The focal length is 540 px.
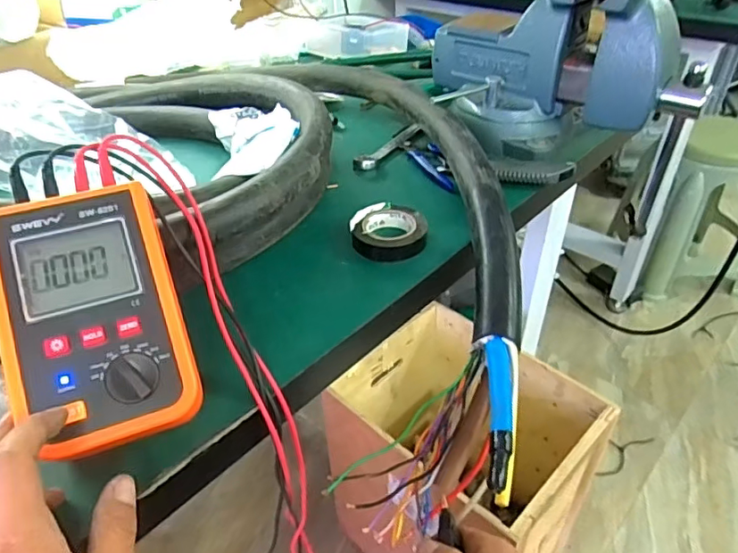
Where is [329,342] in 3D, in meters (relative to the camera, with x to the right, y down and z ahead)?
(-0.032, 0.054, 0.435)

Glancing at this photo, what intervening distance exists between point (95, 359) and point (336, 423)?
0.589m

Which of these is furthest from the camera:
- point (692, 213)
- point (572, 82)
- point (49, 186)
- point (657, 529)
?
point (692, 213)

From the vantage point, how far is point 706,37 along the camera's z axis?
1.280 m

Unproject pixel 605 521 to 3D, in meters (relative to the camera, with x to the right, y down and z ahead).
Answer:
(0.513, 0.532, 1.174)

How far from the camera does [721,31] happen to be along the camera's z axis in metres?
1.226

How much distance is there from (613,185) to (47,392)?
2.528 m

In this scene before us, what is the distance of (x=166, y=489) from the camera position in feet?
1.112

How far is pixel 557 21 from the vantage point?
1.978 feet

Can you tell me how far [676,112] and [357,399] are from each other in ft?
2.115

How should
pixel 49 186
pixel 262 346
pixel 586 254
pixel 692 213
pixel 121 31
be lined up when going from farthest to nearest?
pixel 586 254 > pixel 692 213 > pixel 121 31 > pixel 262 346 > pixel 49 186

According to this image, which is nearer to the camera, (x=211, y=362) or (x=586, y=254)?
(x=211, y=362)

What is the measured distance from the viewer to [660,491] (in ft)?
4.027

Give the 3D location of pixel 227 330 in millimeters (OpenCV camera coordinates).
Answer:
(-101, 38, 382)

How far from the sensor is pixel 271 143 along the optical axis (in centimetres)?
54.7

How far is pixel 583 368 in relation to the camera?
1.539 metres

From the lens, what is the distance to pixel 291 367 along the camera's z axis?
1.377 feet

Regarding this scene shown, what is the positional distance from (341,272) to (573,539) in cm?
95.7

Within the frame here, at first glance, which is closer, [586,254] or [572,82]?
[572,82]

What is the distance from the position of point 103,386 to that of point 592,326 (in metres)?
1.596

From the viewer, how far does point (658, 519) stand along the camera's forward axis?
3.894 ft

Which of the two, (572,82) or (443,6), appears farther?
(443,6)

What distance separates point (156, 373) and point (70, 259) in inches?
3.60
